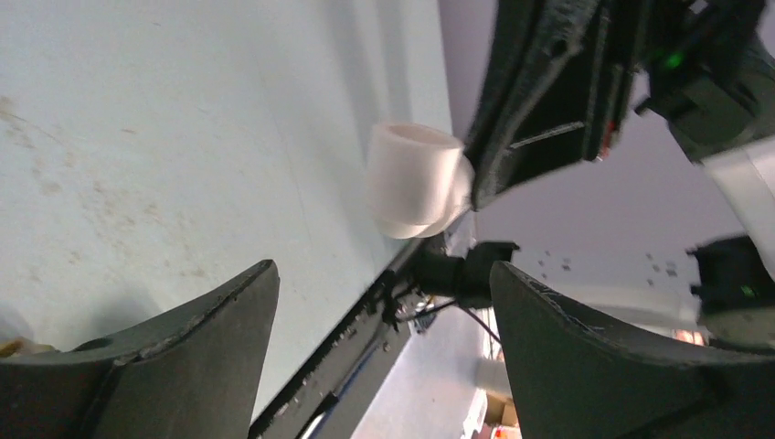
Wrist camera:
**Depth estimate for the stubby white elbow pipe fitting near (415, 153), please. In inches, please. Just the number.**
5.5

**The stubby white elbow pipe fitting near (415, 153): how wide (inches)? Just the number.**
1.3

**What is the length of the stubby white elbow pipe fitting near (415, 153) at its widest or tallest, whichever is longer (inches)? Just the number.**
1.8

